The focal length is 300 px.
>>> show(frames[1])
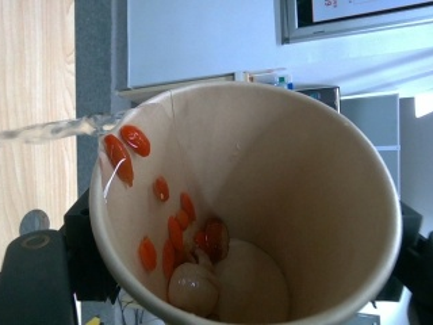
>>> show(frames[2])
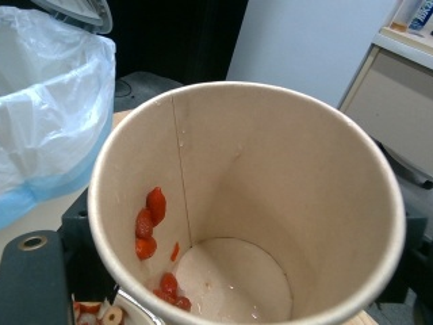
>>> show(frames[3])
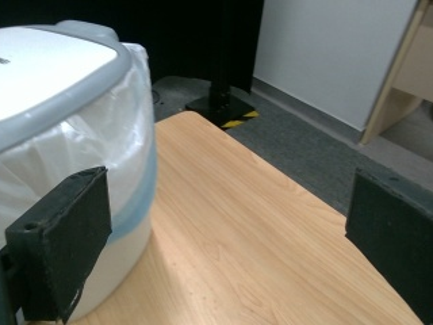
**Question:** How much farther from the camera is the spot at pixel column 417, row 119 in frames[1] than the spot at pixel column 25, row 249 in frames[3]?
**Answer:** 2.37 m

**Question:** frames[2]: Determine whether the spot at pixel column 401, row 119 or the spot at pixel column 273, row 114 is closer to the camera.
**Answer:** The spot at pixel column 273, row 114

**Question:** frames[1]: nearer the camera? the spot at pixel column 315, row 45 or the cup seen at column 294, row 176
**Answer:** The cup seen at column 294, row 176

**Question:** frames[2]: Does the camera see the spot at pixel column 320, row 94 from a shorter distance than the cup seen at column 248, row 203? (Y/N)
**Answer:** N

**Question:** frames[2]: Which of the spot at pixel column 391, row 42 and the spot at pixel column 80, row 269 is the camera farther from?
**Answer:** The spot at pixel column 391, row 42

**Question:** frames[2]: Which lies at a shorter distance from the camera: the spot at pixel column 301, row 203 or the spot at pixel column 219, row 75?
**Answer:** The spot at pixel column 301, row 203

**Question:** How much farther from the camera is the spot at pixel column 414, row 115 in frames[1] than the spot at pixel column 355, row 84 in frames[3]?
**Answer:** 1.05 m

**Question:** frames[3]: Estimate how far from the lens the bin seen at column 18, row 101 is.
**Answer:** 0.18 m

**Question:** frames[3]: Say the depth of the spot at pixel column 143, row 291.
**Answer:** 0.34 m

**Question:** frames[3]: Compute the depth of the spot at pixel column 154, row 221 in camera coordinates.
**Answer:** 0.42 m

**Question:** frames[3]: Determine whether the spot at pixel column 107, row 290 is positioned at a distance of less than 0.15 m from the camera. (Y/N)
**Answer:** N

